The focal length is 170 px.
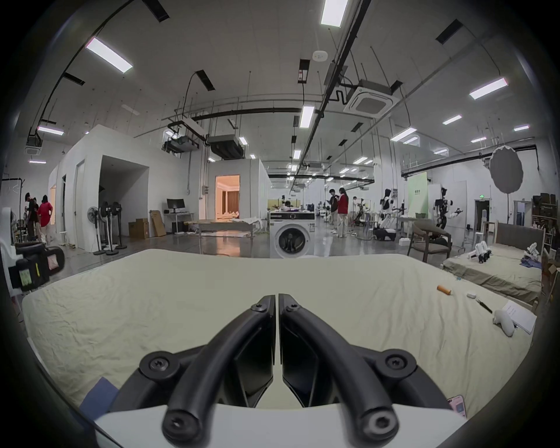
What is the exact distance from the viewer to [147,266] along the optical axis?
0.72m

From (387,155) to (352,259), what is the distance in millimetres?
7350

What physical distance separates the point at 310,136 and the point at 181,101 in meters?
5.47

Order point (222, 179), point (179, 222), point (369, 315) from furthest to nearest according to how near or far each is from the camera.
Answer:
point (222, 179), point (179, 222), point (369, 315)

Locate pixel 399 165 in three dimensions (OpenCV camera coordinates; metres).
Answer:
(5.392, -2.659, 5.924)

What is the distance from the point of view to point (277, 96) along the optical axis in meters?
5.11

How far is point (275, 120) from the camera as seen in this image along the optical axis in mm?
7134

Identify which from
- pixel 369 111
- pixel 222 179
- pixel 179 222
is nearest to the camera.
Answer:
pixel 369 111

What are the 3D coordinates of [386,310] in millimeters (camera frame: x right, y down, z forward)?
(345, 280, 420)

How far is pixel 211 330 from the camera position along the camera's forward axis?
35.7 cm

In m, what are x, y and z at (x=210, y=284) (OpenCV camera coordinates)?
(-0.297, 0.255, 0.635)

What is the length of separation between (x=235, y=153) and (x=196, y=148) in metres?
1.67

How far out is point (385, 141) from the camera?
5.89 m

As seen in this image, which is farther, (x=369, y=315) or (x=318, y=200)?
(x=318, y=200)

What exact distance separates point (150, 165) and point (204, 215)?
313.9 centimetres

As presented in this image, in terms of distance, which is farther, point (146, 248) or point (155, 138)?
point (155, 138)

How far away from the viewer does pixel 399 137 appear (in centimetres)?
408.1

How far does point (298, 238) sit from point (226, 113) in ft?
14.00

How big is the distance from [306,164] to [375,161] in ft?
11.17

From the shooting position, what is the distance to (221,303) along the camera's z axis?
1.651 ft

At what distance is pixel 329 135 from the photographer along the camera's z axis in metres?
8.14

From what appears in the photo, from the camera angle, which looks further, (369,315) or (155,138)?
(155,138)

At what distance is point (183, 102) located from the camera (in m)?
4.76
